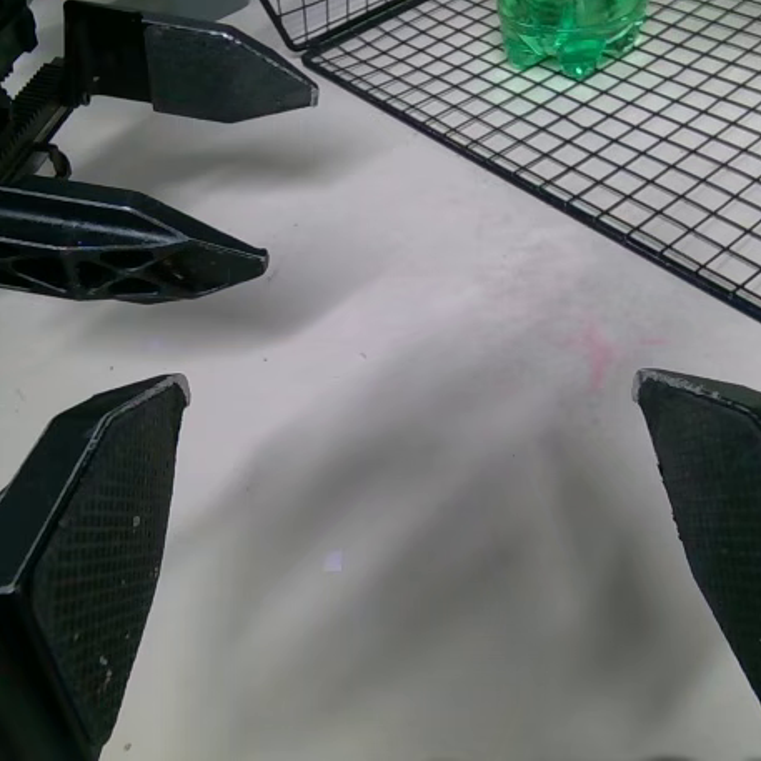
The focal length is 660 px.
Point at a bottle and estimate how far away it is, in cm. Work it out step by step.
Location: (571, 12)
Opposite edges: (500, 20), (643, 20)
Size in the image = 643 − 500 = 143 px
True size ≈ 6.2 cm
Depth = focal length × true size ÷ size in the image = 660 × 6.2 ÷ 143 = 28.6 cm
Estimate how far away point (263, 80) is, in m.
0.192
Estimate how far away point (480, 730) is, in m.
0.130
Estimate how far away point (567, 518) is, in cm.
15.7
